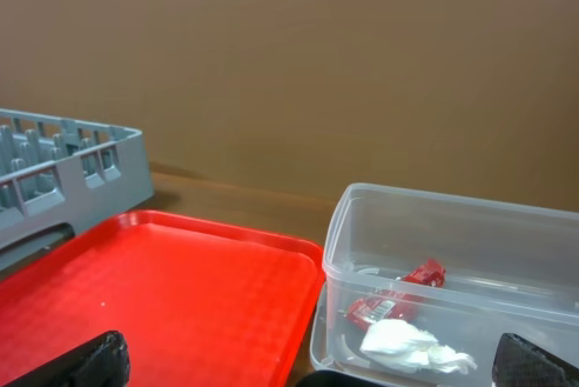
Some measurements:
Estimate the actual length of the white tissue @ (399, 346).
7 centimetres
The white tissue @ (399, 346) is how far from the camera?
29 centimetres
